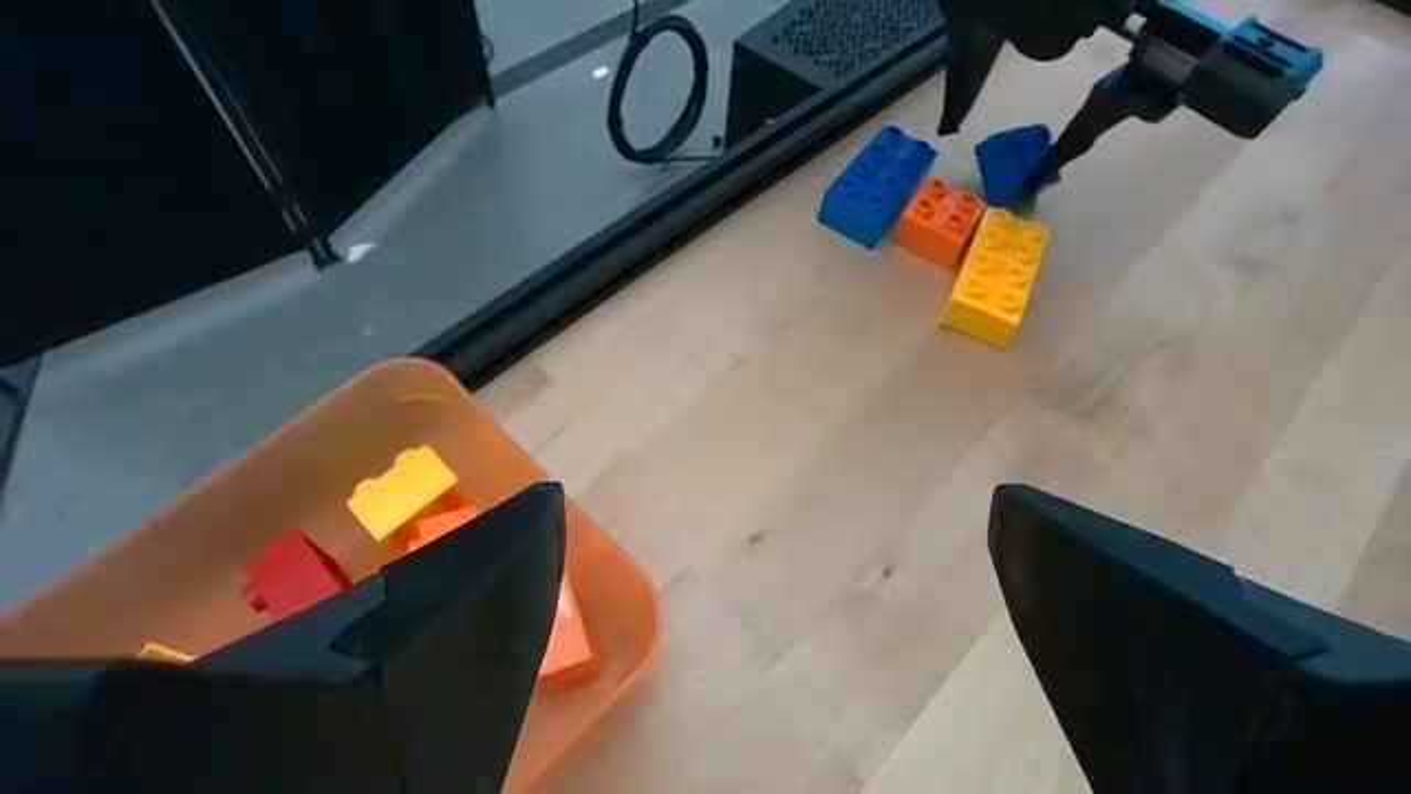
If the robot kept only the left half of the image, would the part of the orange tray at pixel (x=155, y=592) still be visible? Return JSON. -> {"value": "yes"}
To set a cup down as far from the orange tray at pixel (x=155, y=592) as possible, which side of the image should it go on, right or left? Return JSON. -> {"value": "right"}
